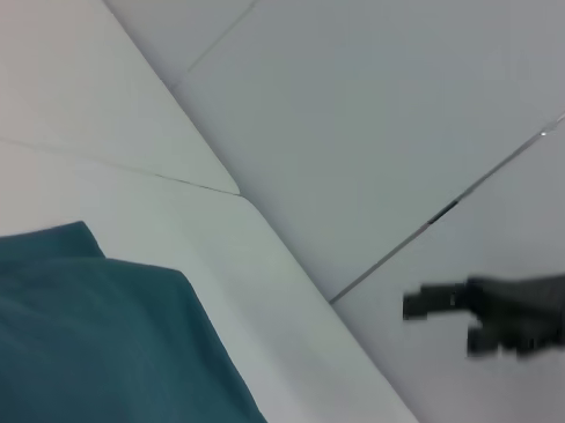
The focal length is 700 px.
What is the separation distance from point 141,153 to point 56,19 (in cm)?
21.0

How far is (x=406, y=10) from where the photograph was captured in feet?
2.81

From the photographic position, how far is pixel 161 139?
809 mm

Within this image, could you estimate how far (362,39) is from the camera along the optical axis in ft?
2.87

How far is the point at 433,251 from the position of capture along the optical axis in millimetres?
845

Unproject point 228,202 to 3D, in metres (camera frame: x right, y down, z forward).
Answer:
(-0.065, -0.010, 0.843)

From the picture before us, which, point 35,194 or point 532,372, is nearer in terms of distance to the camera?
point 35,194

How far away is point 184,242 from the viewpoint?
65.2 cm

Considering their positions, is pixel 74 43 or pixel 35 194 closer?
pixel 35 194

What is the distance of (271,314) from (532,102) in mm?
378

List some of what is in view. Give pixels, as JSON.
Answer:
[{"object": "shirt", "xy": [53, 371]}]

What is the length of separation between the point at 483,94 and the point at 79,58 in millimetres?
457

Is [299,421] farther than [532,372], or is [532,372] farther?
[532,372]

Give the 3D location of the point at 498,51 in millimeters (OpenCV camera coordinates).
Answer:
(243, -181, 815)

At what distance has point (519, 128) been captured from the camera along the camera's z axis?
2.646ft

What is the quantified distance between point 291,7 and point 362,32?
0.343 ft

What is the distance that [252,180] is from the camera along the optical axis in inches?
36.82

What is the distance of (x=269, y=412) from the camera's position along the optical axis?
55.3 centimetres
